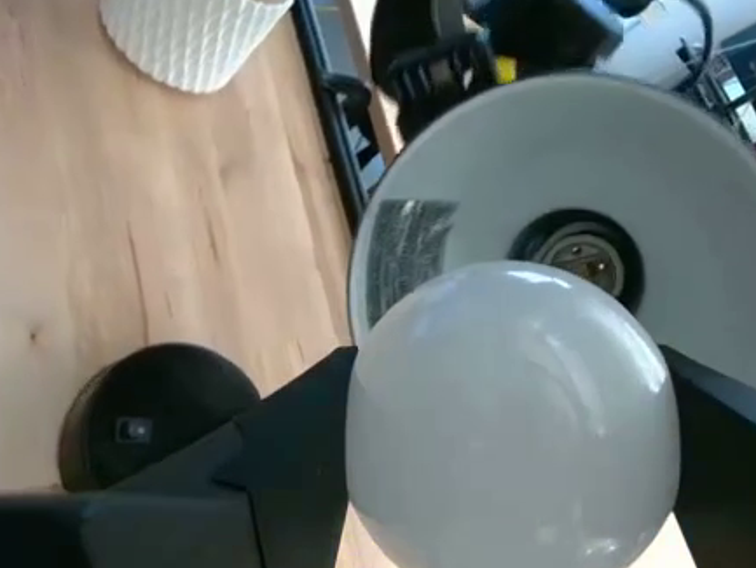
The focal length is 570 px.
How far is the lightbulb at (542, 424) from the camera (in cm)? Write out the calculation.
Actual span ≈ 5.1 cm
Edges: (346, 424), (678, 424)
Span in the image = 678 - 346 = 332 px
Distance from the camera = focal length * actual span / span in the image = 570 * 5.1 / 332 = 8.8 cm
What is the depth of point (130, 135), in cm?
45.2
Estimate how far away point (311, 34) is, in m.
0.692
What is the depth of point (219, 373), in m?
0.390
